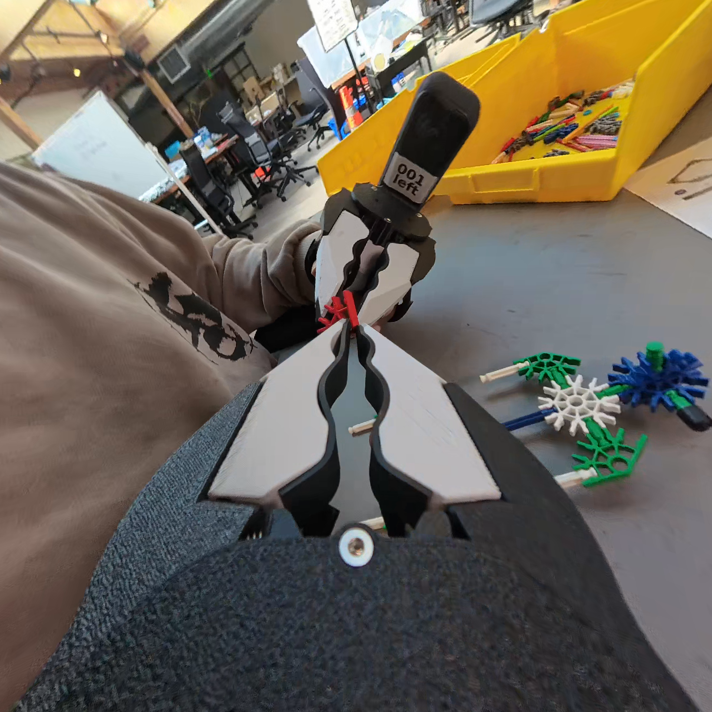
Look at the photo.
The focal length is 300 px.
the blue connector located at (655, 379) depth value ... 157 mm
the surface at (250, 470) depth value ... 69 mm
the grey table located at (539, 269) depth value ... 273 mm
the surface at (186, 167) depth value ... 3071 mm
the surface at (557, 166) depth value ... 277 mm
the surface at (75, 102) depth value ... 4832 mm
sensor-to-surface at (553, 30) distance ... 416 mm
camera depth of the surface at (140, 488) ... 204 mm
